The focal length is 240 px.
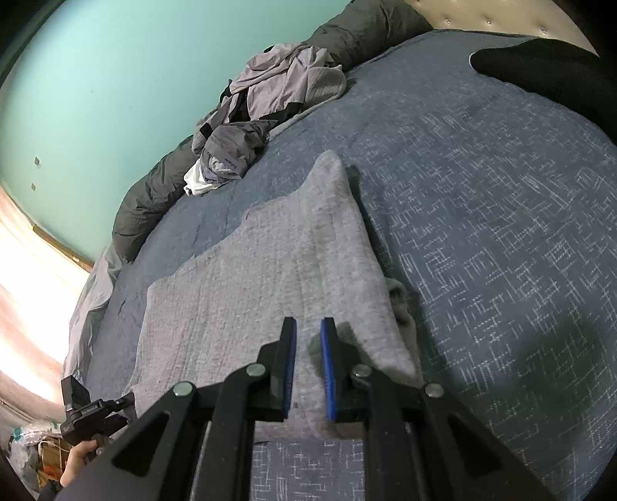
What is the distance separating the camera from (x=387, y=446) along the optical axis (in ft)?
0.144

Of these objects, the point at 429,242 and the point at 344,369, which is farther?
the point at 429,242

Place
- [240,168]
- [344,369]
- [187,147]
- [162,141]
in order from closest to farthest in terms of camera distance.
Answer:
1. [344,369]
2. [240,168]
3. [187,147]
4. [162,141]

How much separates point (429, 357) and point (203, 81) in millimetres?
1336

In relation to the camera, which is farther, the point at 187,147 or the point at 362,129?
the point at 187,147

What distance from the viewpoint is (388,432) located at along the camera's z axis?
4.8cm

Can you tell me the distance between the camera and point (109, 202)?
1.195 metres

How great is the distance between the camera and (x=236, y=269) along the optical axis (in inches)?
11.79

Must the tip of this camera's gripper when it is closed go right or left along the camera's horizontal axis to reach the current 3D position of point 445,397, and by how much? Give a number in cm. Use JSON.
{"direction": "right", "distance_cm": 4.5}

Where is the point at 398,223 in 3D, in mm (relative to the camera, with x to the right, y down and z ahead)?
(81, -33, 196)

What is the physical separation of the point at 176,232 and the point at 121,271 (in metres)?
0.872

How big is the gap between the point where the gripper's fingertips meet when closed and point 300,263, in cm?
7.7

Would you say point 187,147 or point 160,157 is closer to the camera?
point 187,147

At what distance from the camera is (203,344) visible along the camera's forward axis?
0.256 meters

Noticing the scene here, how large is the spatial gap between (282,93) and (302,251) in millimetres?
609

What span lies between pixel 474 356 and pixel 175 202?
3.722 feet

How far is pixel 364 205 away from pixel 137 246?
1179mm

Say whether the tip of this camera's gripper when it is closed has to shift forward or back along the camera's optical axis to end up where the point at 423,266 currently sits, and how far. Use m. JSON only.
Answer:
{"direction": "forward", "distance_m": 0.030}

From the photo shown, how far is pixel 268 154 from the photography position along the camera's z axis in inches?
20.78

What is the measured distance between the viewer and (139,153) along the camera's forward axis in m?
1.028

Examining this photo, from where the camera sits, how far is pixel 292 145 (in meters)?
0.469

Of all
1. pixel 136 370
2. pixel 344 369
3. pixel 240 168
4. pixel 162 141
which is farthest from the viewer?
pixel 162 141

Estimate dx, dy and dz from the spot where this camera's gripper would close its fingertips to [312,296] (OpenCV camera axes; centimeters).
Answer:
(0.3, -1.1, 4.1)

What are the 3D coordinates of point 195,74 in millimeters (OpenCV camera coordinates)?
(-562, -932, 798)

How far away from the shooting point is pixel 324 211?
0.219 meters

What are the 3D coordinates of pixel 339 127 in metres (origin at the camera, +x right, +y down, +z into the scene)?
(0.060, -0.250, 0.387)

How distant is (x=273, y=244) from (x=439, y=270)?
18.5cm
